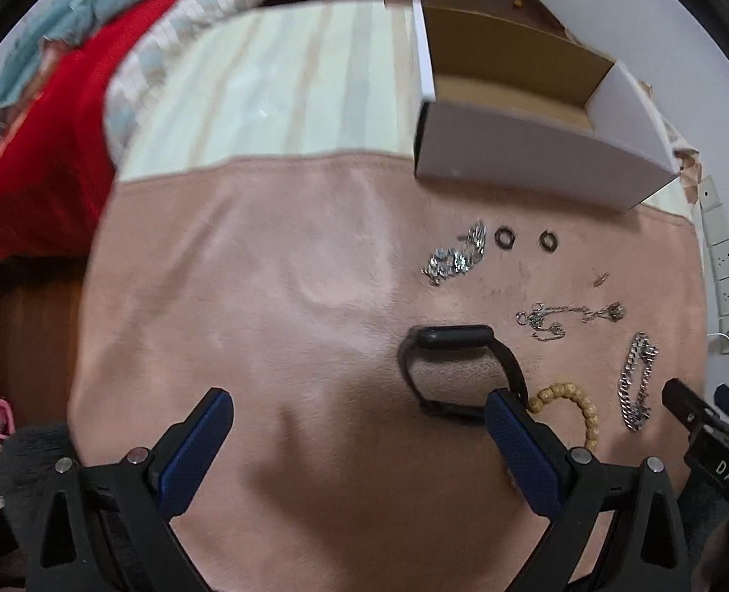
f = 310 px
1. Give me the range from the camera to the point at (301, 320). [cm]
16.5 cm
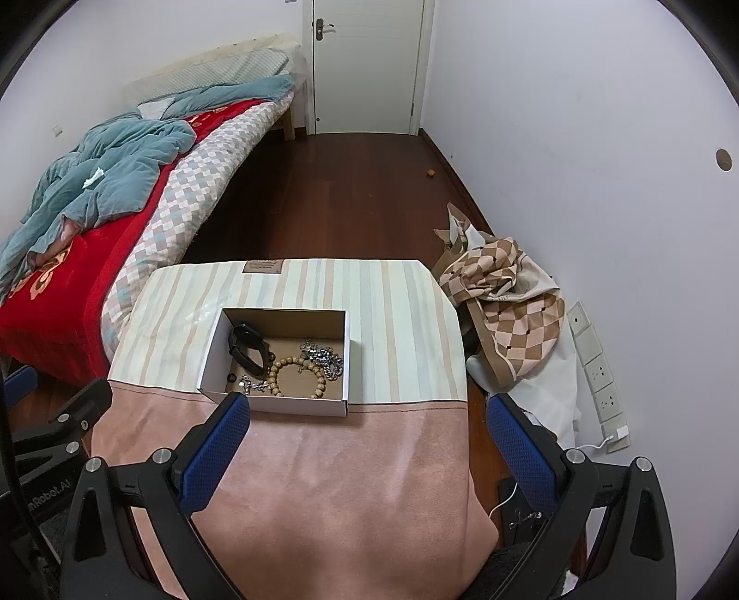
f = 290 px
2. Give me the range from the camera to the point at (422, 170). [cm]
162.8 cm
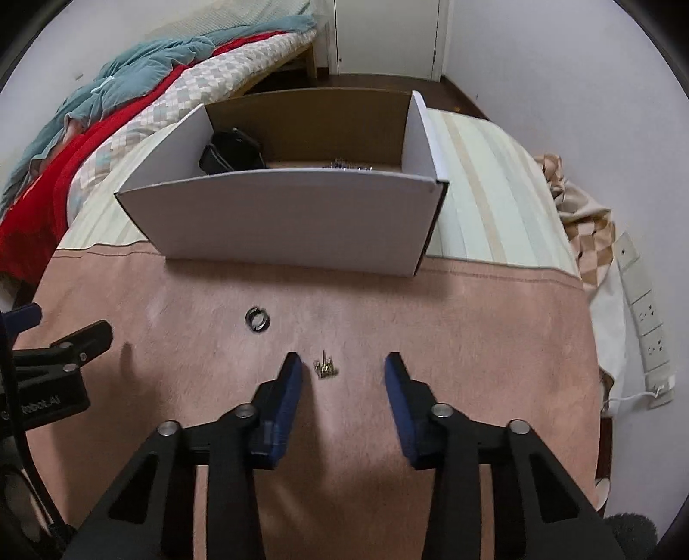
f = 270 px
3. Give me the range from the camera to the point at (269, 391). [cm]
8.8 cm
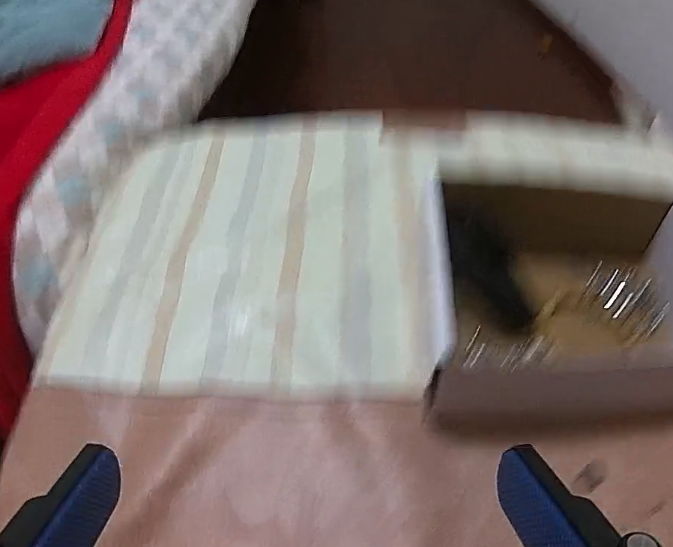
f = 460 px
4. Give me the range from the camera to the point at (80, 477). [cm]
8.2 cm
